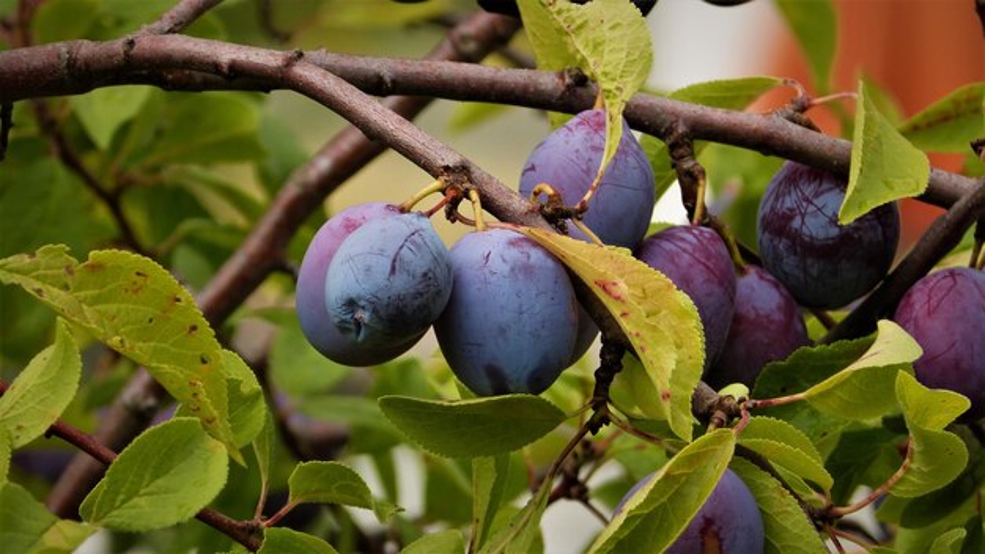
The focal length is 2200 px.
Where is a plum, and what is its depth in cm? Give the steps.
Pixel: (507, 315)
Edge pixels: (499, 228), (515, 392)
Size in the image = sqrt((515 - 499)**2 + (392 - 228)**2) = 165 px
Actual size ~ 4.0 cm
Depth = focal length * actual size / size in the image = 2200 * 4.0 / 165 = 53.3 cm
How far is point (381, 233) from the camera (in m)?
0.530
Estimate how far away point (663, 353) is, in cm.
51.4
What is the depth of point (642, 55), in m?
0.590
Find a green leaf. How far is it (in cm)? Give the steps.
Pixel: (642, 323)
Edge pixels: (527, 227), (691, 432)
Size in the image = sqrt((691 - 527)**2 + (432 - 227)**2) = 263 px
Actual size ~ 6.2 cm
Depth = focal length * actual size / size in the image = 2200 * 6.2 / 263 = 51.9 cm
